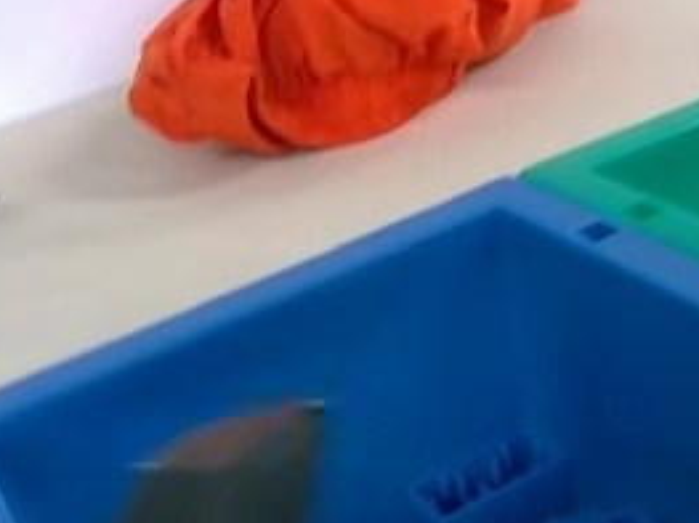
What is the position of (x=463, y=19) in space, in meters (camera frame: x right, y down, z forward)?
(0.051, -0.105, 0.468)

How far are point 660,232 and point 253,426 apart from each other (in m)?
0.12

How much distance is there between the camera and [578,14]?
618mm

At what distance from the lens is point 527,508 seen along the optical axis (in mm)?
218

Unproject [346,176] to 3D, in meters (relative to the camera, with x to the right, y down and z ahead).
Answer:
(0.000, -0.037, 0.471)

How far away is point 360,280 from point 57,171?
0.39 metres

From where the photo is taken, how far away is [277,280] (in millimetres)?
206

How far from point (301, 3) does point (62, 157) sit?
0.18 m

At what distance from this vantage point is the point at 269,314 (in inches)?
7.88

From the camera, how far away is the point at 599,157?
0.22 metres

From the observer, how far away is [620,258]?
0.607ft

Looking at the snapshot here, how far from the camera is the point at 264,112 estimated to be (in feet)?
1.57

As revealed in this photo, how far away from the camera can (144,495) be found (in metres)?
0.08

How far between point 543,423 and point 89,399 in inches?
3.71

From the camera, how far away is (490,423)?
22.7 centimetres

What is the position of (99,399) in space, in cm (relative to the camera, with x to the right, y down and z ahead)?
(-4.3, 2.5, 19.2)

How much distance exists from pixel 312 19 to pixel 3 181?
0.19 meters
